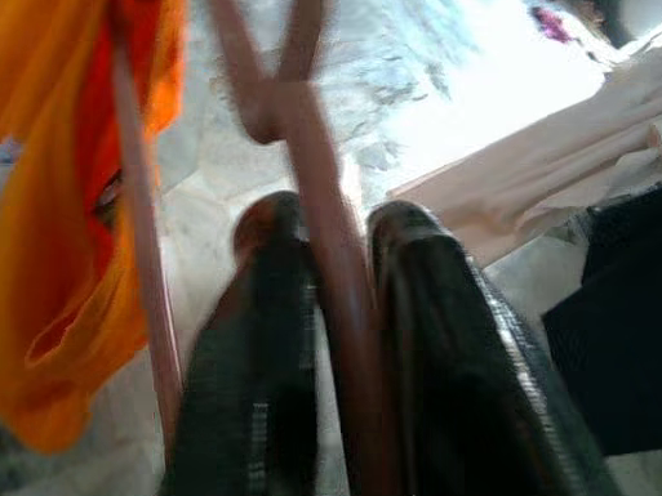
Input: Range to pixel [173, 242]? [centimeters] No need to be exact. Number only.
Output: 88
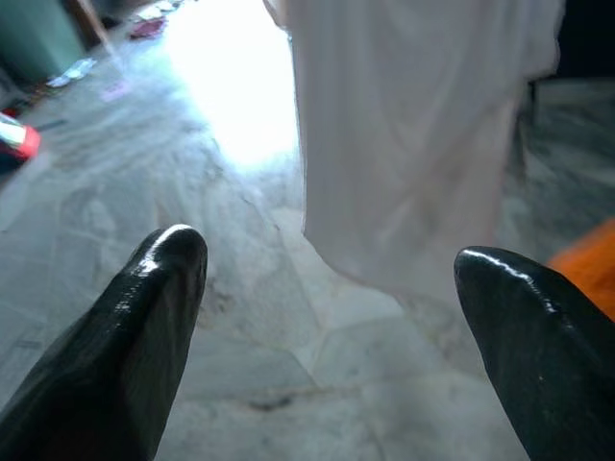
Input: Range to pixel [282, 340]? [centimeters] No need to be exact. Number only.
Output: 81
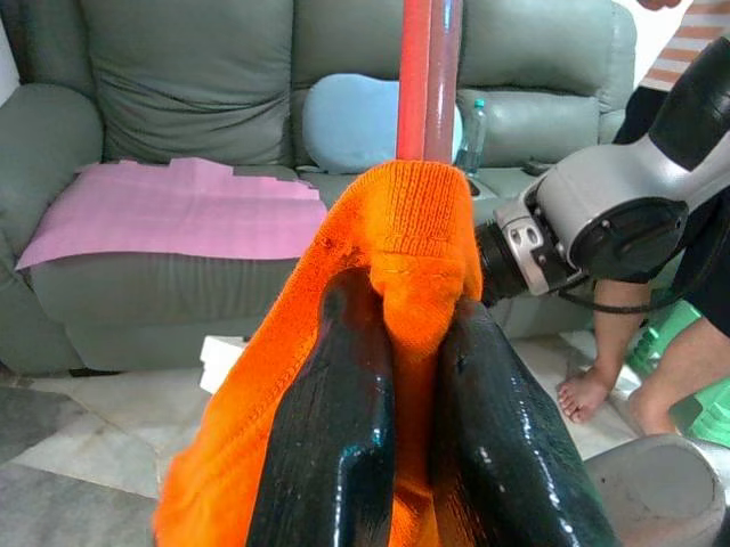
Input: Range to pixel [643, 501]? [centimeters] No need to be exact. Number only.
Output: 31
